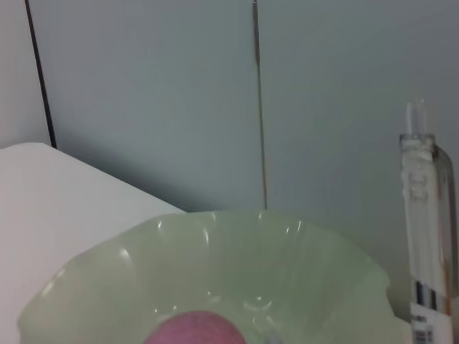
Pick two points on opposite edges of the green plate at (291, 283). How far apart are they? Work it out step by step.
Physical size ≈ 21.1 cm
Opposite edges: (53, 277), (388, 277)
Size in pixels = 388 − 53 = 335 px
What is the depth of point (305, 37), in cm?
43.1
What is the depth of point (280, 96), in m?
0.467
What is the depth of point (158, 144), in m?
0.625
